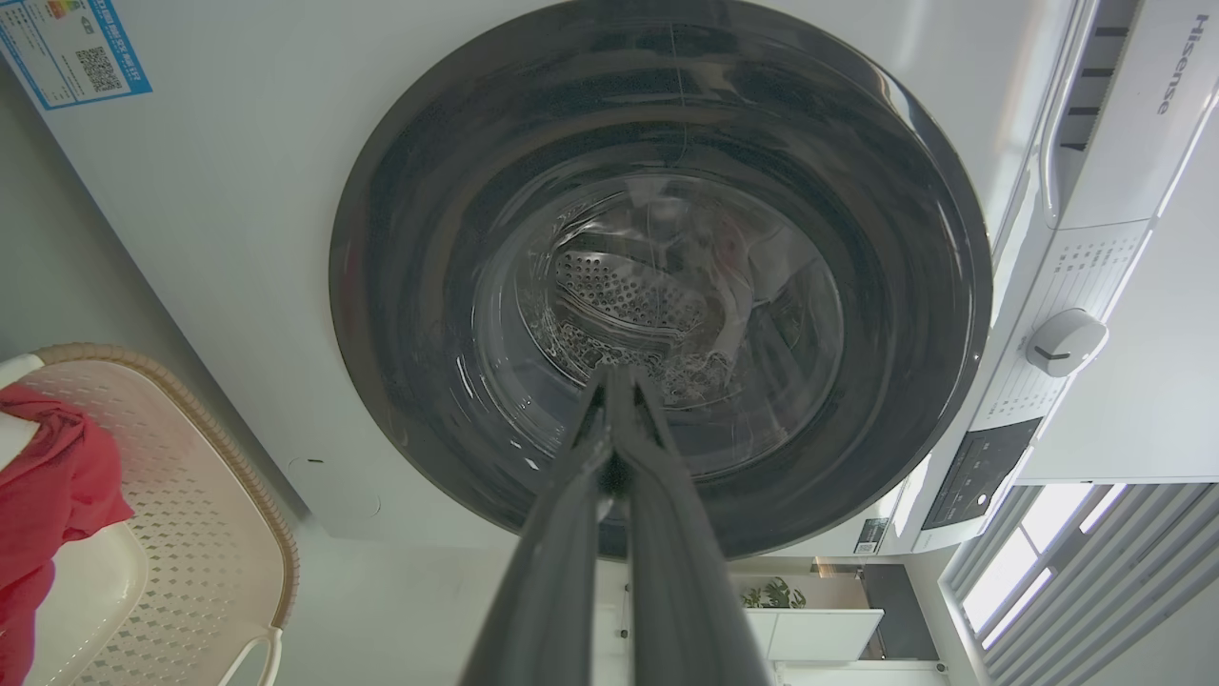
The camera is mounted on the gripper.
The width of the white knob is 2 in.
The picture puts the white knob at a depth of 13 in.
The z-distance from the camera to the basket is 14 in.
